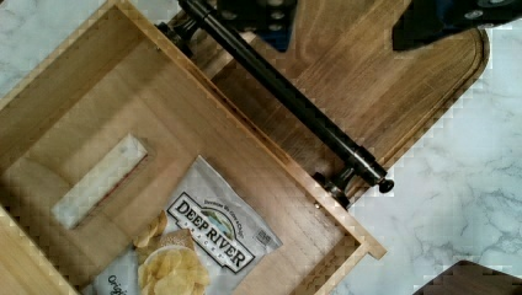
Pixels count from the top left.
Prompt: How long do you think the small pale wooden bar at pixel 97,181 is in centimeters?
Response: 12cm

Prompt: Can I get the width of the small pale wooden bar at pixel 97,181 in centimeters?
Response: 3cm

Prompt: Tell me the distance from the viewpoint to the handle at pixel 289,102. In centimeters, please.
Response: 38cm

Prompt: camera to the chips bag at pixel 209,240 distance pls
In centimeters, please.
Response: 39cm

